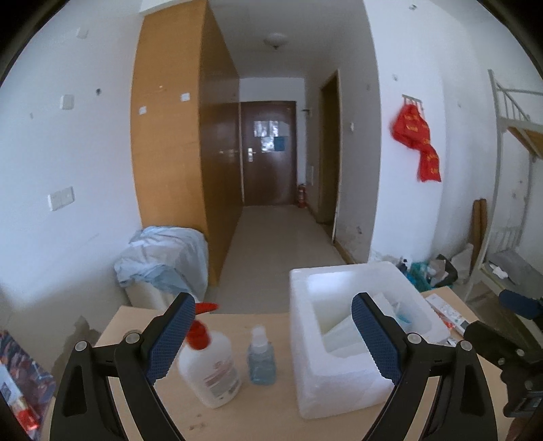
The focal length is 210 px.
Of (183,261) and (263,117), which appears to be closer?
(183,261)

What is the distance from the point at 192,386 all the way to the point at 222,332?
18.8 centimetres

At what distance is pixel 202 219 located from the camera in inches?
59.05

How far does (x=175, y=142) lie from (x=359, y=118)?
1475 millimetres

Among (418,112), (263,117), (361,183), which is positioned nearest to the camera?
(418,112)

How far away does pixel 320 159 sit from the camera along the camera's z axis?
8.781 ft

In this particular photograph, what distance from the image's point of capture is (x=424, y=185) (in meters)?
1.315

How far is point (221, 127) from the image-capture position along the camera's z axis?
196.4cm

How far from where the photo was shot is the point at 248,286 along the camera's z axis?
1732mm

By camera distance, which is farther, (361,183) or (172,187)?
(361,183)

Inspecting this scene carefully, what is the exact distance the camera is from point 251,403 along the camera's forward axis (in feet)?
0.795

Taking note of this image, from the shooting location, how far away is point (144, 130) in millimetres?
1194

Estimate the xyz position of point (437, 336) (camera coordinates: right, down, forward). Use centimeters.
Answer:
(18.3, 11.2, 15.8)

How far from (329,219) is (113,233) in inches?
103.45

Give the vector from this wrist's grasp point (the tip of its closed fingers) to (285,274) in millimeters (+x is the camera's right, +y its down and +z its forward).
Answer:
(121, 320, 1770)

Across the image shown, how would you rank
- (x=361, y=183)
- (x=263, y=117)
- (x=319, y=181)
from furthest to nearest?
(x=263, y=117), (x=319, y=181), (x=361, y=183)

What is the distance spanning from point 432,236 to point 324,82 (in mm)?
2212

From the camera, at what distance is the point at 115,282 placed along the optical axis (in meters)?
1.096

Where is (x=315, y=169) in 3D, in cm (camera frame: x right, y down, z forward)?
(64.7, -100.9, 304.0)

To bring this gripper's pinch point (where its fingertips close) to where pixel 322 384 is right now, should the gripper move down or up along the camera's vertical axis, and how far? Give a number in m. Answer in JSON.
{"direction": "down", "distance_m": 0.099}

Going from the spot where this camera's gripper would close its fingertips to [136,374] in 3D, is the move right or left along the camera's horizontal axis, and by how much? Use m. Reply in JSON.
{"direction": "left", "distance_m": 0.045}

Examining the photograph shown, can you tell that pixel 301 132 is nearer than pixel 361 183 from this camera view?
No

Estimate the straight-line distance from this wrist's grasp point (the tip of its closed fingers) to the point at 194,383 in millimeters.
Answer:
177

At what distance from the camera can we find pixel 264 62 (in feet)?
7.788

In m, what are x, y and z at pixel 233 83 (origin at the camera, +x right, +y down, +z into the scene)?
(-0.588, -2.269, 2.468)

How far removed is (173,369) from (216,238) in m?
1.554

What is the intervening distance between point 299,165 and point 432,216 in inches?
107.68
